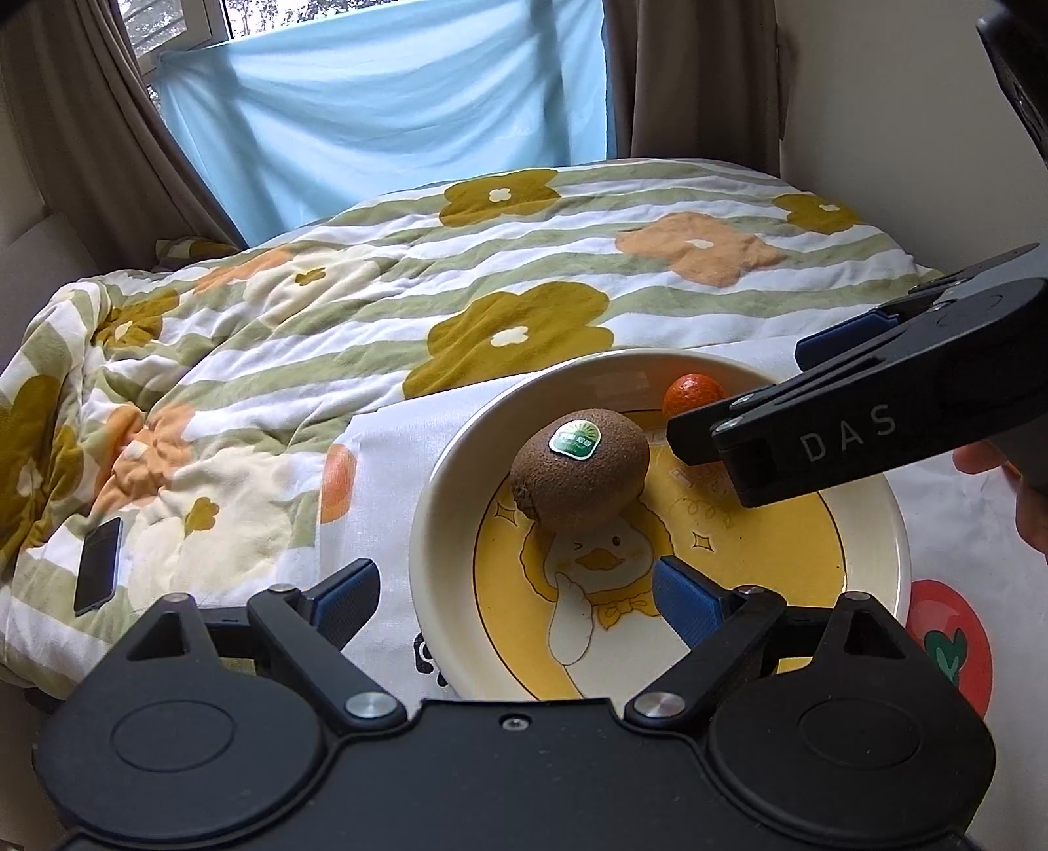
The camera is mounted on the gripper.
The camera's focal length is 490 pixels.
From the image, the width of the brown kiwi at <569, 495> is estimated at 2.3 inches.
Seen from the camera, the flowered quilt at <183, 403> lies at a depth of 25.5 inches.
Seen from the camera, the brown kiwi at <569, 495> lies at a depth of 7.0 inches.
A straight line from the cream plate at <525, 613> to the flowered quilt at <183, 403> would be 28.4 inches long.
